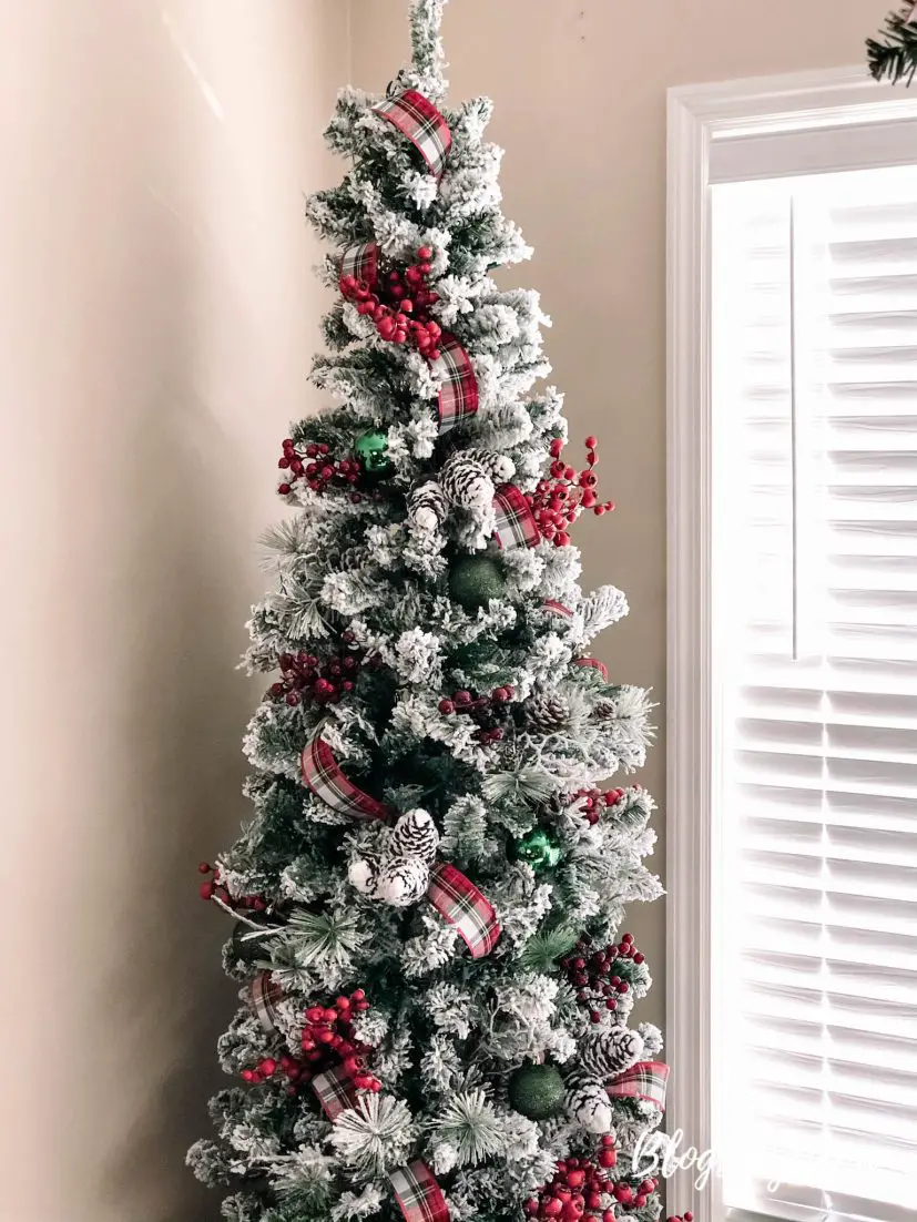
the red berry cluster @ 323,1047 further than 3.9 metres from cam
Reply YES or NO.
NO
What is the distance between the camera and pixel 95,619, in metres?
2.026 metres
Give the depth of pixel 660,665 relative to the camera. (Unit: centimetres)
249.3 centimetres
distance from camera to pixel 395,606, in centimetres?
192.8 centimetres
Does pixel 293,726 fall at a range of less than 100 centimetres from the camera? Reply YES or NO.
NO
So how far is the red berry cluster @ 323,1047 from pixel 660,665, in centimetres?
92.1 centimetres
